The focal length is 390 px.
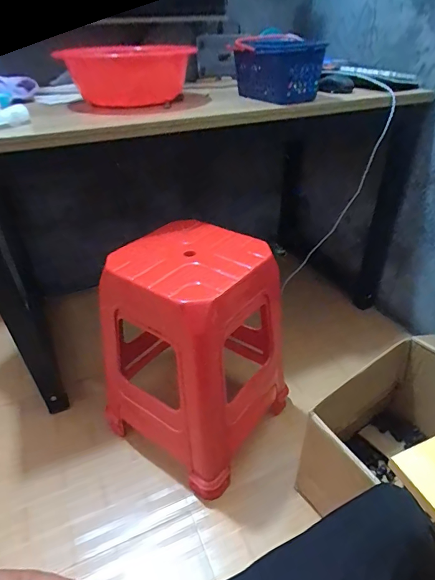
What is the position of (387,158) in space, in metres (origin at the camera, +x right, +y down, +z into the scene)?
(0.507, -0.390, 1.151)

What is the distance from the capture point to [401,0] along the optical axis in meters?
1.086

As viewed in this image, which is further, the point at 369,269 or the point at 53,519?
the point at 369,269

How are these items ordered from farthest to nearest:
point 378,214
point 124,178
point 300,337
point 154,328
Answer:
1. point 300,337
2. point 378,214
3. point 124,178
4. point 154,328

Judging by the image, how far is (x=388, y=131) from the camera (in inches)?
42.59

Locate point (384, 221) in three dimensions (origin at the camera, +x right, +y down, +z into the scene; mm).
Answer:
(559, -228, 1293)

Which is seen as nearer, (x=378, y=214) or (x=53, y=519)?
(x=53, y=519)

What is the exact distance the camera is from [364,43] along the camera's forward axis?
1.231 meters

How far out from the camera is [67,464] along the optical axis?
3.151ft

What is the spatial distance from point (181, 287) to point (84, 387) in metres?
0.659

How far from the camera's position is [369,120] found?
977 mm

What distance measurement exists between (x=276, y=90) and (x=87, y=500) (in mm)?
1043

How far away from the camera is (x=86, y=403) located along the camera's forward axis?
44.62 inches

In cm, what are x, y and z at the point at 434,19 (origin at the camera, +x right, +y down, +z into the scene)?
(57.3, -71.5, 102.4)

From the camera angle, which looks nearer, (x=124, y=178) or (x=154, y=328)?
(x=154, y=328)

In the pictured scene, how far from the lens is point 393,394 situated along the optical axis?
945mm

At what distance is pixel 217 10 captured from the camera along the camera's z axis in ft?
3.808

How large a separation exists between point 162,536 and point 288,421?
0.416 m

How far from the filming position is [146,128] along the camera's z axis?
77.3 centimetres

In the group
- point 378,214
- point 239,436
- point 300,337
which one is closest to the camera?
point 239,436

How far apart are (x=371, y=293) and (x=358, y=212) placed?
0.334m

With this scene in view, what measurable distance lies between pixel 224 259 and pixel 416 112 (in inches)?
28.62
